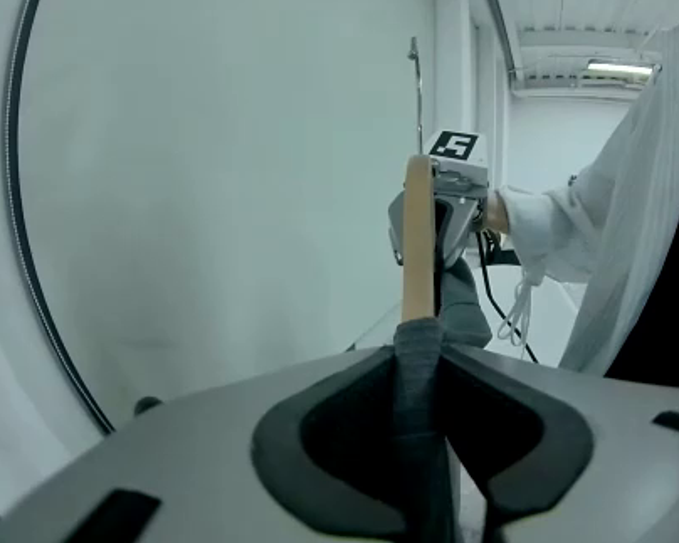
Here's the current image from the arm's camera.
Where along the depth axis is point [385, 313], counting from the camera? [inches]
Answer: Point [385, 313] sits about 47 inches away.
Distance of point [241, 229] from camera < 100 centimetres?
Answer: Yes
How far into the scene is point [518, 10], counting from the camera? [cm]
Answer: Looks like 126 centimetres.
